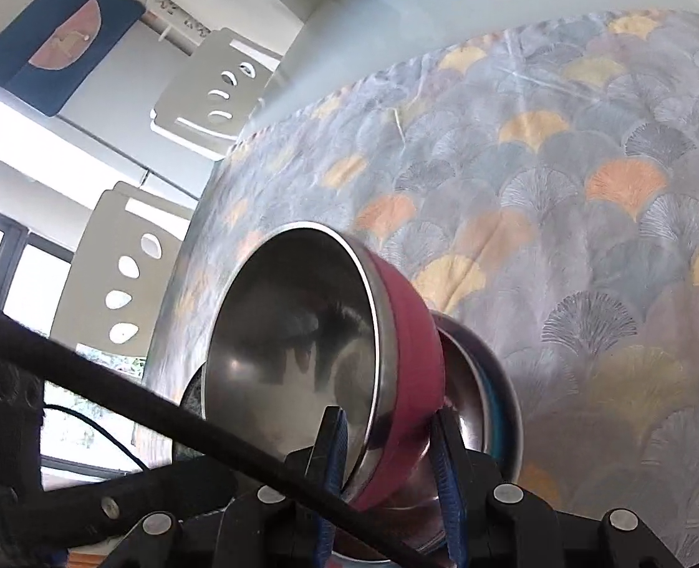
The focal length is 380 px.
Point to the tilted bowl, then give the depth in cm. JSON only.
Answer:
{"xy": [316, 362], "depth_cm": 19.4}

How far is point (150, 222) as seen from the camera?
0.643 meters

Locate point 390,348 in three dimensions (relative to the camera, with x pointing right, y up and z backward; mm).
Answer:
(12, -19, -113)

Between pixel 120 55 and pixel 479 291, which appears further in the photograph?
pixel 120 55

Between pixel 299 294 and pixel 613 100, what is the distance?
0.882ft

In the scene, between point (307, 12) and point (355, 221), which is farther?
point (307, 12)

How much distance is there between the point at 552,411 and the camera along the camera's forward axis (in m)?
0.175

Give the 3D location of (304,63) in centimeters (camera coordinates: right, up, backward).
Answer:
(-9.2, 42.4, -65.0)

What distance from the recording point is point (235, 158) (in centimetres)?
58.1

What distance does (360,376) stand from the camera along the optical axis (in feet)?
0.578

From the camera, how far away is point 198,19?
0.784 meters

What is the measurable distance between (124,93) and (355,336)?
3.802ft

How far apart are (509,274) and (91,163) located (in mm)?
1152

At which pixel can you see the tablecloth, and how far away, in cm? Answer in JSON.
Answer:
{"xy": [628, 230], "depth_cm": 18.3}

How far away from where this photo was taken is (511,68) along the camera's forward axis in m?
0.295

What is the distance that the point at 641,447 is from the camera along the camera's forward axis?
13.5 cm

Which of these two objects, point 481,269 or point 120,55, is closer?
point 481,269

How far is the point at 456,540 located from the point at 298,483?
3.8 centimetres

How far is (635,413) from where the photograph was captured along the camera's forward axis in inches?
5.68
